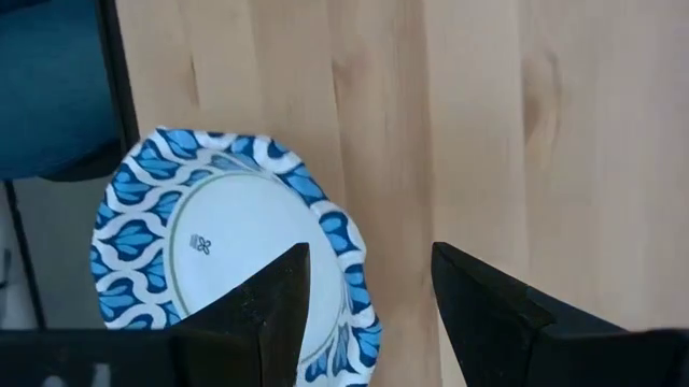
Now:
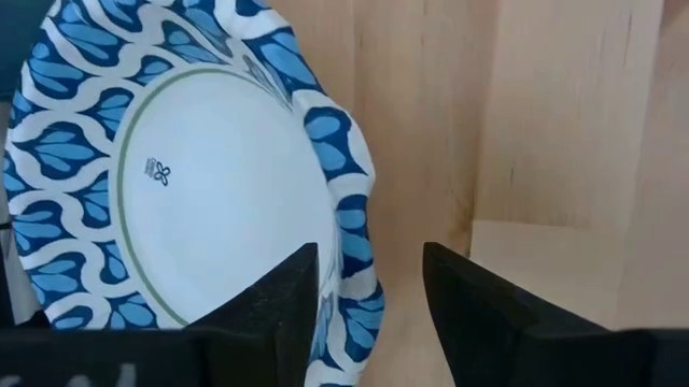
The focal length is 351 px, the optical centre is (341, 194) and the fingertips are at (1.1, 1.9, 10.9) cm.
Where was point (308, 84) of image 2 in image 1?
[319, 197]
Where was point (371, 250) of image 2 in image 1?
[369, 296]
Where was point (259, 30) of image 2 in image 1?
[285, 167]
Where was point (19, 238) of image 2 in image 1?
[105, 308]
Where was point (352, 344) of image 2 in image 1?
[364, 356]
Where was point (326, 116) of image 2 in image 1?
[332, 218]
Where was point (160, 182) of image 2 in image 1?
[203, 252]
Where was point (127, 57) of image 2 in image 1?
[181, 172]
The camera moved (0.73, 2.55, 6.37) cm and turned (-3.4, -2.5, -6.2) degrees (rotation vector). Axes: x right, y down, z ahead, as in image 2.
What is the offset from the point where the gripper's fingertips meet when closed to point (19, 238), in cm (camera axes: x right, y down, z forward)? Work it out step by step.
Match in image 1: (105, 308)
Lens distortion: small
Without the rotation = (105, 308) rotated by (3.4, 2.5, 6.2) degrees = (121, 259)
Parallax in x = 121 − 19 = 102 px
Pixels from centre = 121 − 341 = -220 px
Depth = (focal length × move right − pixels from centre × move ahead) ÷ parallax = (351 × 0.73 − (-220) × 6.37) ÷ 102 = (256.23 − (-1401.4)) ÷ 102 = 1657.63 ÷ 102 = 16.3 cm
Right of the camera ≈ -15.2 cm
Down from the camera ≈ 2.0 cm
Offset = (right, down, depth) − fingertips = (-15.2, 2.0, 16.3) − (1.1, 1.9, 10.9) = (-16.3, 0.1, 5.4) cm
If I closed now, would that point be between the fingertips? no
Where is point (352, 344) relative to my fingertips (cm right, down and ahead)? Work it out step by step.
Match in image 1: (364, 356)
Lens distortion: small, but there's too little parallax to triangulate reliably
Depth ≈ 10.1 cm
Right of the camera = (x − centre x) × depth ÷ focal length = (352 − 341) × 10.1 ÷ 351 = 0.3 cm
Down from the camera = (y − centre y) × depth ÷ focal length = (344 − 194) × 10.1 ÷ 351 = 4.3 cm
Offset = (right, down, depth) − fingertips = (0.3, 4.3, 10.1) − (1.1, 1.9, 10.9) = (-0.8, 2.4, -0.8) cm
If I closed now, would that point be between the fingertips? no
